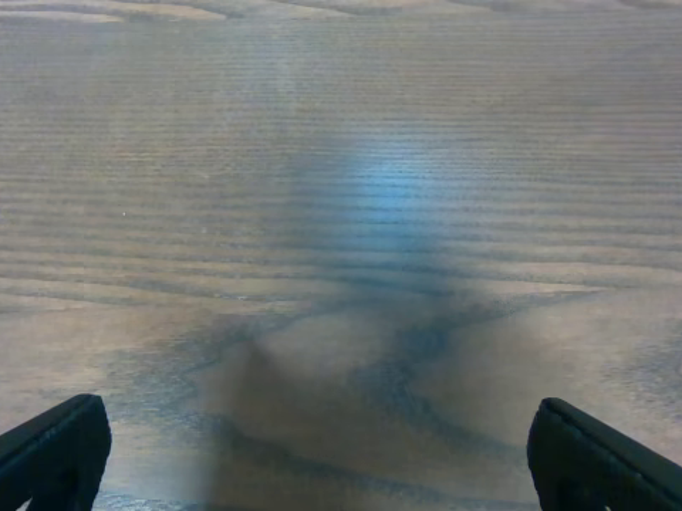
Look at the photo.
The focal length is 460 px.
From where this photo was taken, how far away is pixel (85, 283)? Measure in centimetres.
19.8cm
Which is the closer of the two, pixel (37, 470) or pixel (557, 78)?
pixel (37, 470)
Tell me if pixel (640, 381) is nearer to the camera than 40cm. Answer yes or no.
yes
